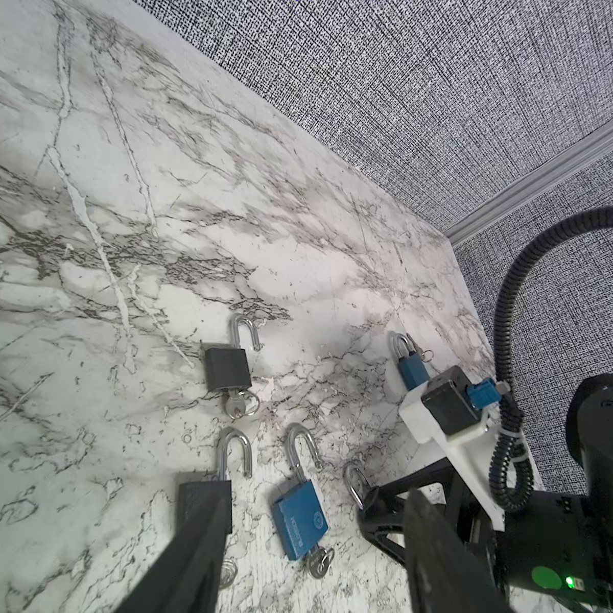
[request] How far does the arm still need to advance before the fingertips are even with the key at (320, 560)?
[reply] 0.084 m
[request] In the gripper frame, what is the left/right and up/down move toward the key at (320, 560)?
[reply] 0.007 m to the right, then 0.169 m down
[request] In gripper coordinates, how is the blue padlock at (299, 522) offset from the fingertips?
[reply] 0.008 m to the left, then 0.135 m down, then 0.088 m forward
